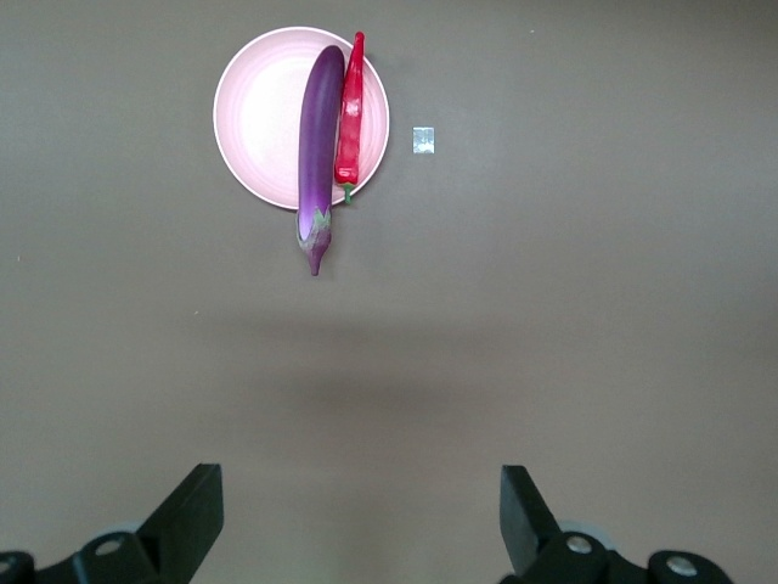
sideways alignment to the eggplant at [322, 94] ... 6.4 cm left
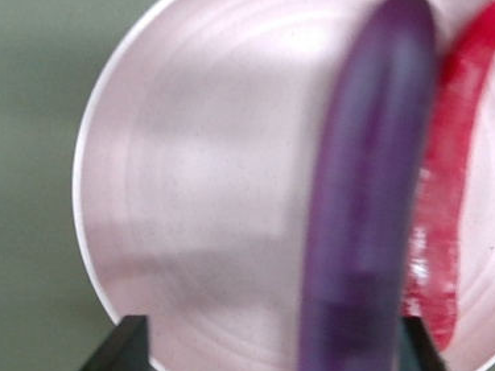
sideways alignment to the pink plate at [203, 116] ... 3.1 cm left
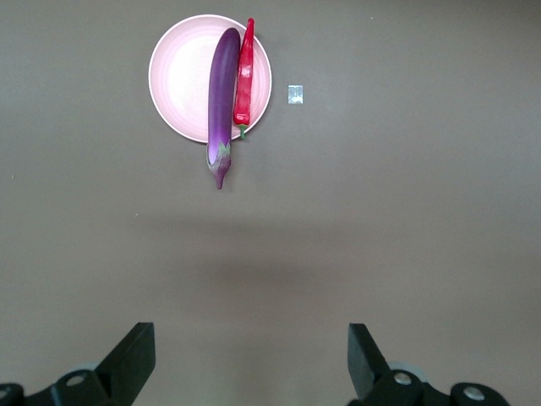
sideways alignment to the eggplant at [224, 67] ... 6.4 cm left
